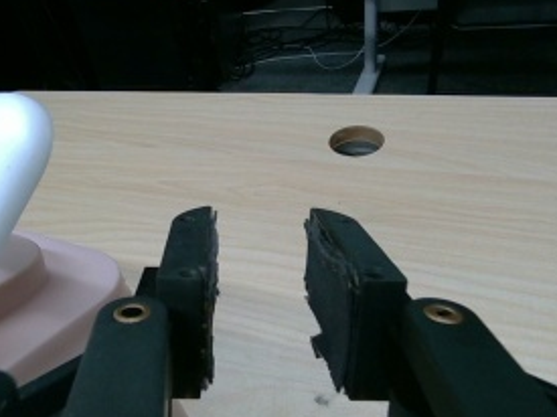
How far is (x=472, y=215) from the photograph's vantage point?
0.340m

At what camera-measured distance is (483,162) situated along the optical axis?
14.95 inches

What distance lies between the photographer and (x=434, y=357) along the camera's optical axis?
61 mm

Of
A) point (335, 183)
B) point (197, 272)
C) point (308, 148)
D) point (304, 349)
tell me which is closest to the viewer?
point (197, 272)

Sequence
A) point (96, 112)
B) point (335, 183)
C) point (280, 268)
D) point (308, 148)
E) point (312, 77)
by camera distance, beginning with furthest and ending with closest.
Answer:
point (312, 77) > point (96, 112) > point (308, 148) > point (335, 183) > point (280, 268)

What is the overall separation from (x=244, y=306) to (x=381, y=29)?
66.52 inches

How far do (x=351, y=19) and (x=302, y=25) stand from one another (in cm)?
25.9

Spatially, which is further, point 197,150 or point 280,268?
point 197,150

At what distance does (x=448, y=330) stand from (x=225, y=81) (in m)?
1.885

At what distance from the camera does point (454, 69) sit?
1686 mm

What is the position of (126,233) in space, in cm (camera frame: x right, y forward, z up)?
(-13.2, 37.0, -2.2)

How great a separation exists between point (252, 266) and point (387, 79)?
1506 millimetres

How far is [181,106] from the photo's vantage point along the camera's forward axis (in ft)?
1.723

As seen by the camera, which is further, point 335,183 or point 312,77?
point 312,77

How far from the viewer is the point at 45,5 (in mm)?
1211

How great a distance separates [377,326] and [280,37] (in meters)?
2.189

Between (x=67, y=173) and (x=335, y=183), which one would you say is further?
(x=67, y=173)

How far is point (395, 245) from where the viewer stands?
326 millimetres

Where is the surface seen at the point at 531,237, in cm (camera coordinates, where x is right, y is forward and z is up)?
(16.8, 31.8, -2.0)

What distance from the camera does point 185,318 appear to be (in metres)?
0.074

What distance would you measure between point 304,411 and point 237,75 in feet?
5.835

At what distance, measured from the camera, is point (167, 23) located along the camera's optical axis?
1.613 m

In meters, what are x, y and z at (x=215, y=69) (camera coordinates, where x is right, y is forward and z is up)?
(-0.264, 1.816, 0.575)
